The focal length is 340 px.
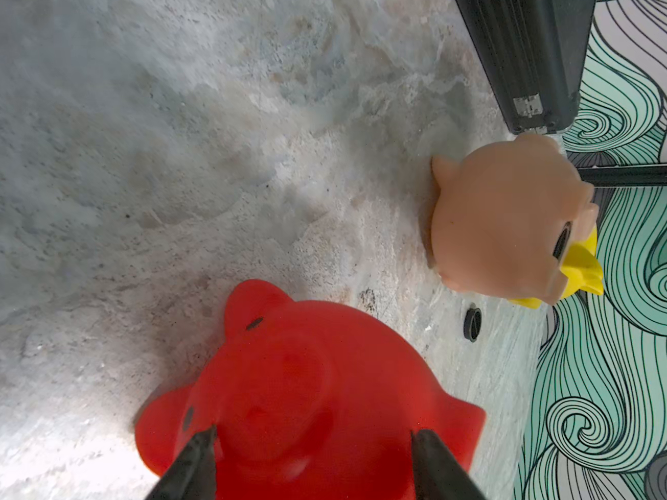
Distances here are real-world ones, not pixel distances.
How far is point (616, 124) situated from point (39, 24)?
0.881 metres

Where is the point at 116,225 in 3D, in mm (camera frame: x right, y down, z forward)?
(-83, -9, 126)

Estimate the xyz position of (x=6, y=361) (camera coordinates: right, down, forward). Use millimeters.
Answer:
(-108, 34, 105)

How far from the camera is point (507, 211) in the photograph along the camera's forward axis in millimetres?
251

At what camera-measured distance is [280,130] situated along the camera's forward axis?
17.8cm

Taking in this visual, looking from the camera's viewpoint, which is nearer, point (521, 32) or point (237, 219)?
point (237, 219)

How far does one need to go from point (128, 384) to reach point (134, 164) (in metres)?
0.083

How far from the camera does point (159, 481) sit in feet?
0.235

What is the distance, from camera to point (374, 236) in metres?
0.253

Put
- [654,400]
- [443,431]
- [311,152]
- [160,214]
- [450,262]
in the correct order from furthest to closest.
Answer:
[654,400] → [450,262] → [311,152] → [160,214] → [443,431]

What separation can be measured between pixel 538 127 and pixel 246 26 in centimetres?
38.0

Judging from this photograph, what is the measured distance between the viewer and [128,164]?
0.414 feet

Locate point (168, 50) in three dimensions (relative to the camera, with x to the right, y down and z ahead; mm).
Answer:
(-67, -75, 133)

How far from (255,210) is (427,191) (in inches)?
7.09

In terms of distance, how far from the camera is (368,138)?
0.235 m

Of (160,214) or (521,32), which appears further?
(521,32)

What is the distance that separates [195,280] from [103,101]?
0.075 meters

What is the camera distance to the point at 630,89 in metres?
0.616

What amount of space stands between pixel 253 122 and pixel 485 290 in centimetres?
21.9

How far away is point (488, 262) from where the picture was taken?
0.868 ft

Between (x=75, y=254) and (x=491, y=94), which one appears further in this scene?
(x=491, y=94)

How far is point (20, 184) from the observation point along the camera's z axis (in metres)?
0.104

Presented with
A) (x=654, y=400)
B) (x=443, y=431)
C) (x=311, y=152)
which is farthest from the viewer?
(x=654, y=400)
